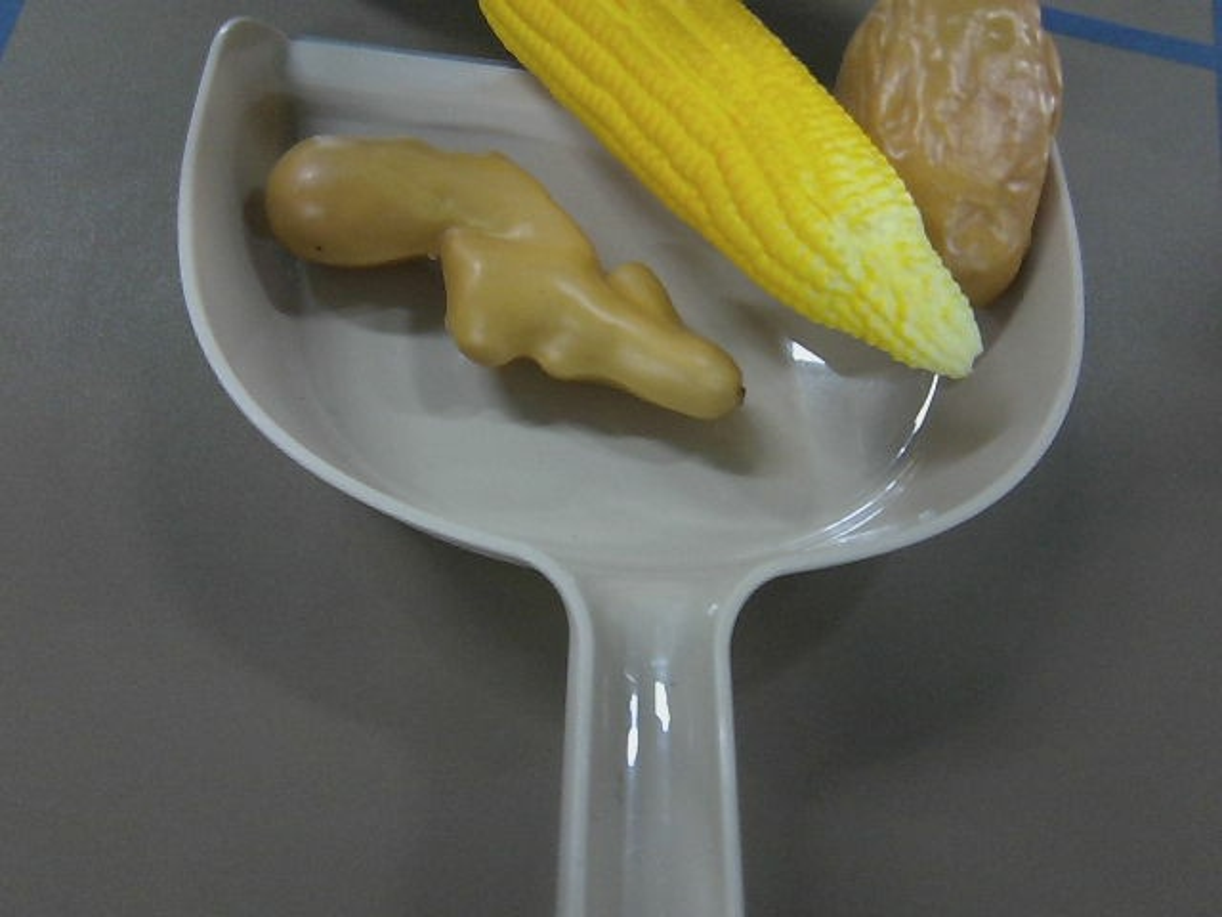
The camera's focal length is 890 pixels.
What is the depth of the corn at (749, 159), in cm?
21.4
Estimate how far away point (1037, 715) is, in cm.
23.9
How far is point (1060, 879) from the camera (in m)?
0.229
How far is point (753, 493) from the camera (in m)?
0.246
